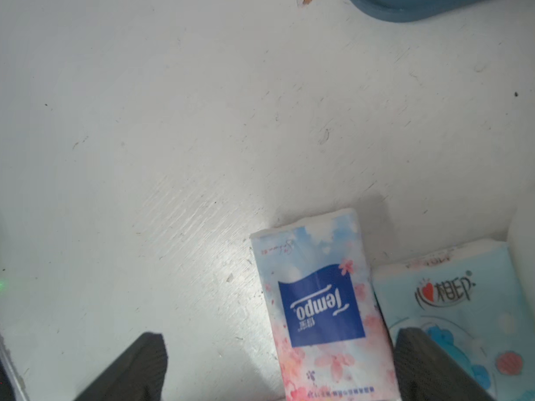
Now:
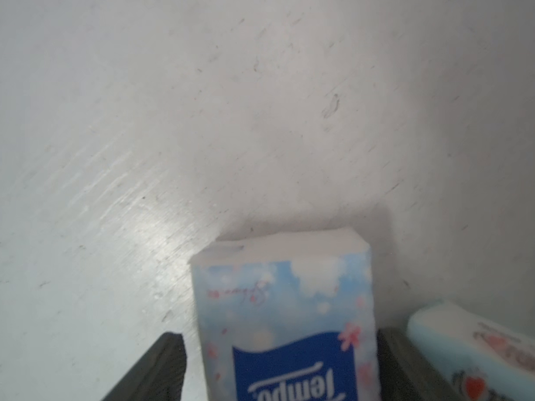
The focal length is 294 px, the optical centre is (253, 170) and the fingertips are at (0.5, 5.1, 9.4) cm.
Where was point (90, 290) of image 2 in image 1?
[186, 260]
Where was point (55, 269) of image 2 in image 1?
[167, 248]
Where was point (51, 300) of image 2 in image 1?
[165, 268]
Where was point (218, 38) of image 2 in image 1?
[254, 104]
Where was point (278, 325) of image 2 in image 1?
[302, 264]
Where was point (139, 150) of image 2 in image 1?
[212, 174]
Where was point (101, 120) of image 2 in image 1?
[192, 158]
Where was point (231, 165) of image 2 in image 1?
[265, 179]
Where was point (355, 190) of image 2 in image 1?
[344, 189]
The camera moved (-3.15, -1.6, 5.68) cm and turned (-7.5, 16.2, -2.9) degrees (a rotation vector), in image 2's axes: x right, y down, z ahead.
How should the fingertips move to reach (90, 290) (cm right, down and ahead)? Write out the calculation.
Same point in image 1: (186, 260)
Lens distortion: small
Without the rotation = (186, 260) rotated by (7.5, -16.2, 2.9) degrees = (90, 221)
Parallax in y = 221 − 290 = -69 px
Pixels from centre = 221 − 170 = 51 px
Depth = (focal length × move down − pixels from centre × move ahead) ÷ parallax = (294 × (-1.6) − 51 × 5.68) ÷ (-69) = (-470.4 − 289.68) ÷ (-69) = -760.08 ÷ (-69) = 11.0 cm
Right of the camera ≈ -6.2 cm
Down from the camera ≈ 4.2 cm
Offset = (right, down, depth) − fingertips = (-6.2, 4.2, 11.0) − (0.5, 5.1, 9.4) = (-6.7, -0.9, 1.6) cm
Between the fingers? no
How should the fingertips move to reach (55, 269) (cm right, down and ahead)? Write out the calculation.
Same point in image 1: (167, 248)
Lens distortion: small
Without the rotation = (167, 248) rotated by (7.5, -16.2, 2.9) degrees = (66, 208)
Parallax in y = 208 − 269 = -61 px
Pixels from centre = 208 − 170 = 38 px
Depth = (focal length × move down − pixels from centre × move ahead) ÷ parallax = (294 × (-1.6) − 38 × 5.68) ÷ (-61) = (-470.4 − 215.84) ÷ (-61) = -686.24 ÷ (-61) = 11.2 cm
Right of the camera ≈ -7.6 cm
Down from the camera ≈ 3.5 cm
Offset = (right, down, depth) − fingertips = (-7.6, 3.5, 11.2) − (0.5, 5.1, 9.4) = (-8.1, -1.6, 1.8) cm
Between the fingers? no
